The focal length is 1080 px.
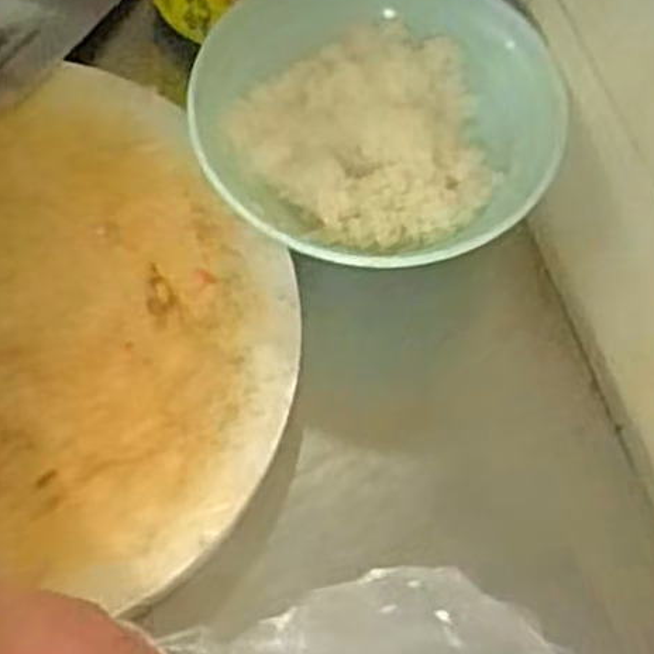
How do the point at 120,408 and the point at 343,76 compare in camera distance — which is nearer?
the point at 120,408

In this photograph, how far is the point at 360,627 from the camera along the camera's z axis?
57.5 centimetres

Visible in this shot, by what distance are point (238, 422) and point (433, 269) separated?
0.194 meters

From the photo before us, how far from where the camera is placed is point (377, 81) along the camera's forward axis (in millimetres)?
701

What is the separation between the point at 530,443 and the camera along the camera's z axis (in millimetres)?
717

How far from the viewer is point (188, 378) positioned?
627 millimetres

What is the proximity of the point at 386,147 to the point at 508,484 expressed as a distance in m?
0.233

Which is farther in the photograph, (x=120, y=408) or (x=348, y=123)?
(x=348, y=123)

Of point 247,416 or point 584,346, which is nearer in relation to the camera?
point 247,416

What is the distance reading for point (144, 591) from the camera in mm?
569

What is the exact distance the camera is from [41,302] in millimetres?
638

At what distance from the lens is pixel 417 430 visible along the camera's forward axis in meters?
0.766

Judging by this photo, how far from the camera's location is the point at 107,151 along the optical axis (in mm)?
683

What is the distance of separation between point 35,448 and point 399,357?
277 millimetres

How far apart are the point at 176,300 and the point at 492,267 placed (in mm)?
207

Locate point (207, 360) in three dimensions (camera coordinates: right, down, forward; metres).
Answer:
(-0.070, 0.020, 0.633)

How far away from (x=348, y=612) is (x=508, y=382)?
21.2 centimetres

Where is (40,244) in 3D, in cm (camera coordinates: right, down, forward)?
(-17.6, -5.1, 65.1)

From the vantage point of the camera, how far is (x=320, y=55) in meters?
0.706

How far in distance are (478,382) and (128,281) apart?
245mm

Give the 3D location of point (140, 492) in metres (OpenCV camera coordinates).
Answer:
(-0.103, 0.092, 0.593)
